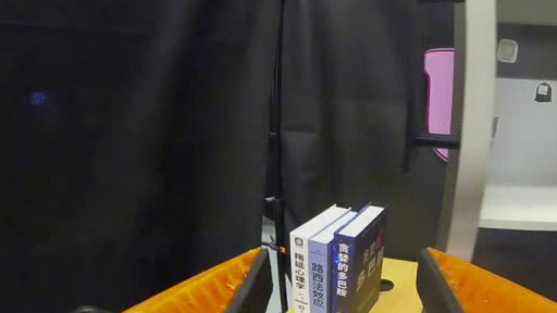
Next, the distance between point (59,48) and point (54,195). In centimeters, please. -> 24.5
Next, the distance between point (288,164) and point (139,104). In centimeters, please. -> 40.9
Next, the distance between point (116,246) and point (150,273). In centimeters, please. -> 11.6
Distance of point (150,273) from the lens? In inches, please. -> 25.6
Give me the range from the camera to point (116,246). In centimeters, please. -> 57.5
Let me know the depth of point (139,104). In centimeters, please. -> 56.0
